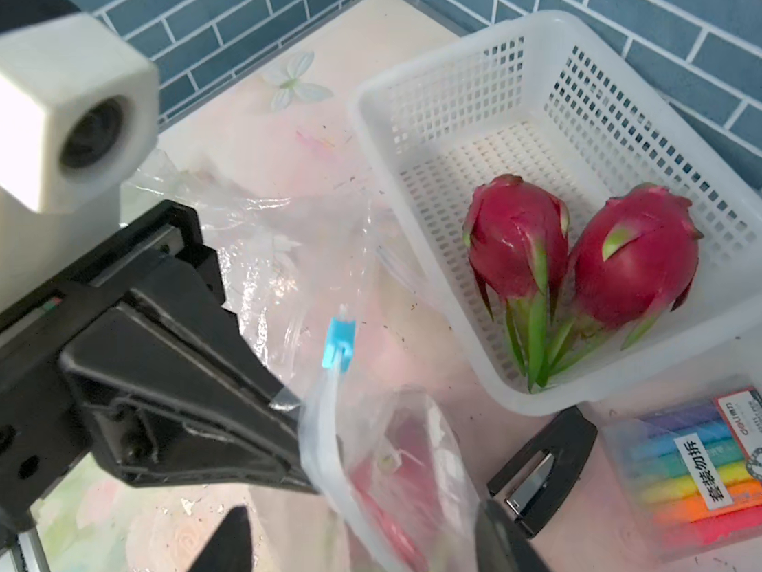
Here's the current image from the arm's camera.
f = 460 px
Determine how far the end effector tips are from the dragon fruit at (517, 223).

roughly 346 mm

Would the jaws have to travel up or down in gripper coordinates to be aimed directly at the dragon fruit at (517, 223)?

down

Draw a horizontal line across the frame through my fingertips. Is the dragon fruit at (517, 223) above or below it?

above

